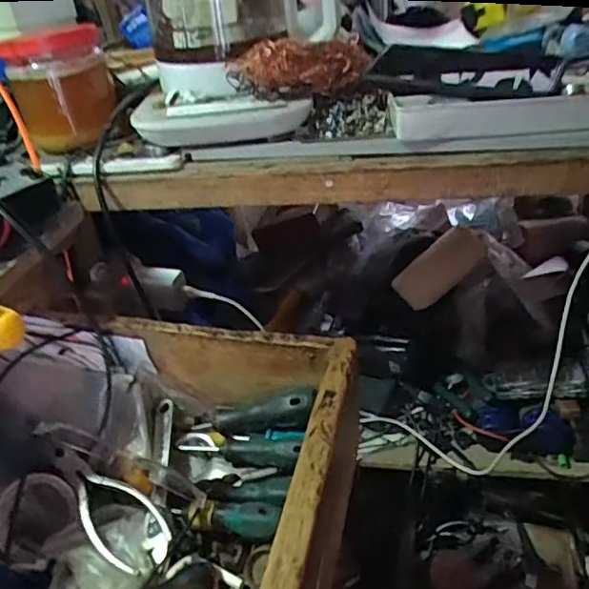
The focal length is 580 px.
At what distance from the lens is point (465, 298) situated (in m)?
0.762

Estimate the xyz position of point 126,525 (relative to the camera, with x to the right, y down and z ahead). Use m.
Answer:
(-0.122, 0.168, 0.421)

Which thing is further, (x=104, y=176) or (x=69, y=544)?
(x=104, y=176)

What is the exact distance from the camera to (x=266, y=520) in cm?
40.2

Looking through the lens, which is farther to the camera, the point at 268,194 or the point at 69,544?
the point at 268,194

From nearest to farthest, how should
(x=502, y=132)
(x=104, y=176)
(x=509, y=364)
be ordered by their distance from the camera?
(x=502, y=132)
(x=104, y=176)
(x=509, y=364)

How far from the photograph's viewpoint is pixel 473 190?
1.564 feet

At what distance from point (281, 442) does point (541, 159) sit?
30.0 cm

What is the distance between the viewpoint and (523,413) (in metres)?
0.687

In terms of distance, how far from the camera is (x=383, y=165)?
47.6cm

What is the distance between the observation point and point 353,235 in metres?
0.888

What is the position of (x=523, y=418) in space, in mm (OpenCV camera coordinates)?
(272, 147, 687)

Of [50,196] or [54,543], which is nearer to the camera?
[54,543]

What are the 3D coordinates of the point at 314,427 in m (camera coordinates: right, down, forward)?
(0.013, 0.086, 0.377)

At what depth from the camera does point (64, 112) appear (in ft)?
1.828

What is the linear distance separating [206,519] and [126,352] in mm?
155

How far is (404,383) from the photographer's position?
73.4 cm

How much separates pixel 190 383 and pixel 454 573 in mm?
473

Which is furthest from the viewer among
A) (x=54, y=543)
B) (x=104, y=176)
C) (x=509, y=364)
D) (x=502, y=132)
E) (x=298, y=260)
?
(x=298, y=260)

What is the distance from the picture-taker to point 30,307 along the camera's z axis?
0.498 m

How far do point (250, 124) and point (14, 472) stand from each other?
1.085ft

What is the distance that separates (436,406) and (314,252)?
0.300 meters

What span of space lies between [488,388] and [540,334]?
0.103 meters
